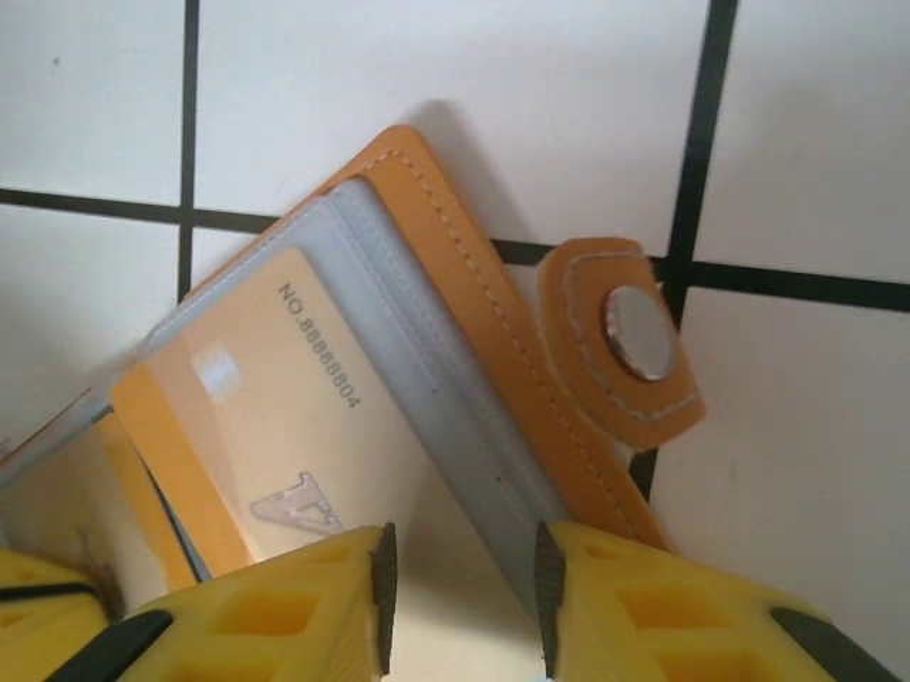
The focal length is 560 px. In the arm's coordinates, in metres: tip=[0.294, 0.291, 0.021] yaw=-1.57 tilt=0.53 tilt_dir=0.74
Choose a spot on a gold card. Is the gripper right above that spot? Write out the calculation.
Gold card: at (270, 414)
Going straight down, the gripper lands at: (472, 547)
Error right in the image ≈ -0.036 m
Error up in the image ≈ 0.022 m
Image right, in the arm's axes = (cos(yaw), sin(yaw)) = (cos(-1.57), sin(-1.57)) = (0.001, -1.000)
Image up, in the arm's axes = (-sin(yaw), cos(yaw)) = (1.000, 0.001)
Move = error right * image right + error up * image up = -0.036 * (0.001, -1.000) + 0.022 * (1.000, 0.001) = (0.022, 0.036) m
Target = tip + move = (0.294, 0.291) + (0.022, 0.036) = (0.316, 0.327) m
Distance to move = sqrt(0.022^2 + 0.036^2) = 0.042 m
Lined up (within 0.02 m)? 0.042 >= 0.02, so no
